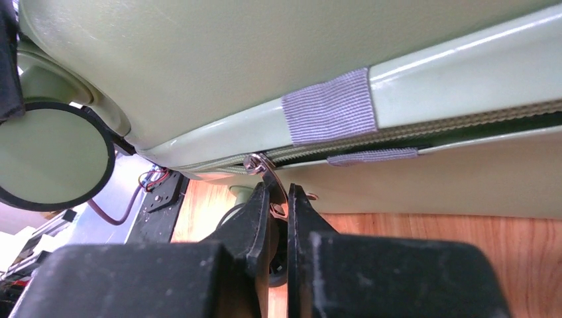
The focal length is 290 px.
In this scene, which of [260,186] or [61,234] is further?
[61,234]

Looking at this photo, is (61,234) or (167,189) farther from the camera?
(61,234)

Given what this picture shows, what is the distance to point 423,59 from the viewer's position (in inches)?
2.69

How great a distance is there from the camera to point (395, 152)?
3.59 inches

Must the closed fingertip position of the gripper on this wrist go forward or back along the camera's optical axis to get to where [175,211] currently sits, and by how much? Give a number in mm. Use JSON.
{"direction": "forward", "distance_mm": 246}

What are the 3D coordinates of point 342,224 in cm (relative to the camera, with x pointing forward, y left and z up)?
(21.5, -4.9, -5.1)

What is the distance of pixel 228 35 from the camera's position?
0.277ft

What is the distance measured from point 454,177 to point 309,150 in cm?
6.0

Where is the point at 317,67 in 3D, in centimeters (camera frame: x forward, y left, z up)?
(8.4, -1.2, 2.7)

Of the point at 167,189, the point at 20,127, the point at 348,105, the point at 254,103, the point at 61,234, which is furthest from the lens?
the point at 61,234

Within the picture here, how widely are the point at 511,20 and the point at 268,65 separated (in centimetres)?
6.0

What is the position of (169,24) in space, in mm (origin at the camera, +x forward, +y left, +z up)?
(89, 34, 42)

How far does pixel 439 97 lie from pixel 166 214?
1.334 feet

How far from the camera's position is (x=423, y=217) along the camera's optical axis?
17.9 cm

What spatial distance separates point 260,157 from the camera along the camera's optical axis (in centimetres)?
11.5

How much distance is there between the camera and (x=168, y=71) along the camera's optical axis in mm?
106

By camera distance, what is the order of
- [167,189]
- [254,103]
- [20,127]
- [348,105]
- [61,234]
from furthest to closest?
[61,234], [167,189], [20,127], [254,103], [348,105]

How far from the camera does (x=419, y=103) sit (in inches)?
2.87

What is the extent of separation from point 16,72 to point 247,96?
0.113 metres

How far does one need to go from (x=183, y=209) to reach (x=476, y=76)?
0.378 metres

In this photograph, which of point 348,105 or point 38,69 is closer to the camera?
point 348,105

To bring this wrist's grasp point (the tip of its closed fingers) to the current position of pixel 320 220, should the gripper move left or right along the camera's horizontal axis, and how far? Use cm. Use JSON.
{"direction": "right", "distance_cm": 2.0}

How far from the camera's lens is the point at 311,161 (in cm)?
11.3

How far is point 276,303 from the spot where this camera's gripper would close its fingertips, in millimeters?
113

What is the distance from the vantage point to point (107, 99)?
150 millimetres

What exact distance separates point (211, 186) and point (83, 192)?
22.6cm

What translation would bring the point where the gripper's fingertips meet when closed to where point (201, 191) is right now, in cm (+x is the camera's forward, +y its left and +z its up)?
(23.5, 9.8, -2.8)
